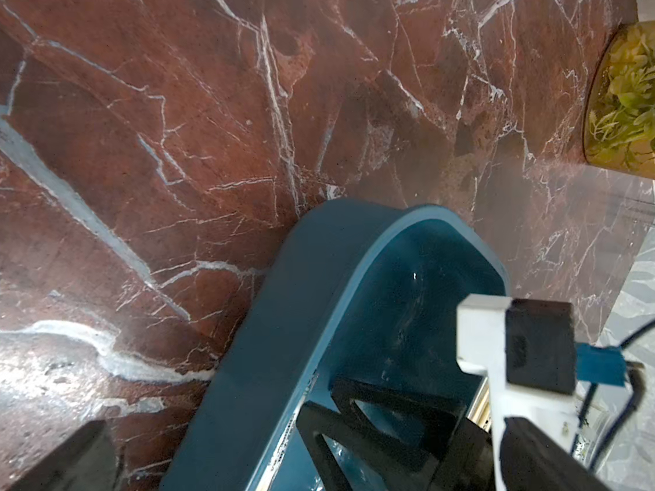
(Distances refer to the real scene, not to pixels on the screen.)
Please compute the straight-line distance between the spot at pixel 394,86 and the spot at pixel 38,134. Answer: roughly 17.7 cm
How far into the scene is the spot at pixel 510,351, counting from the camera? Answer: roughly 17.4 cm
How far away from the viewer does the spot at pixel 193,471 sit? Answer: roughly 17.5 cm
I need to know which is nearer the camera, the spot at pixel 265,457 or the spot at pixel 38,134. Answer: the spot at pixel 38,134
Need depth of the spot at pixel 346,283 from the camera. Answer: roughly 15.6 cm
